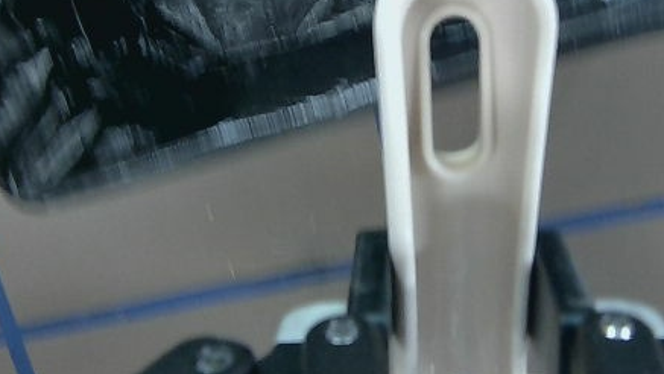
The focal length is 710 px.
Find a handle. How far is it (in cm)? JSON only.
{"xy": [464, 206], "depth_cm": 15.5}
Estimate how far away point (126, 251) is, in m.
0.400
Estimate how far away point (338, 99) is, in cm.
28.9
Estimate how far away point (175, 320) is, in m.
0.413
